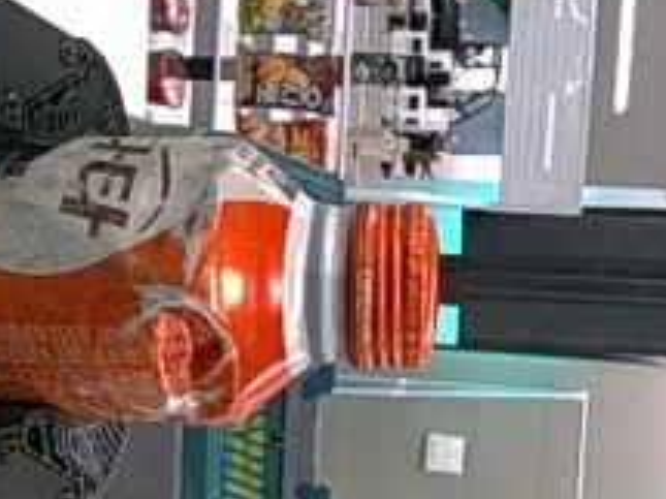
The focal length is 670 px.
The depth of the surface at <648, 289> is 1386 millimetres.
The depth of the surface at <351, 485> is 2295 millimetres.
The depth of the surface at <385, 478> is 2271 millimetres.
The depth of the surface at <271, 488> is 563 millimetres.
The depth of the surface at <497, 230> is 1525 millimetres.
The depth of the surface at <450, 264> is 1458 millimetres.
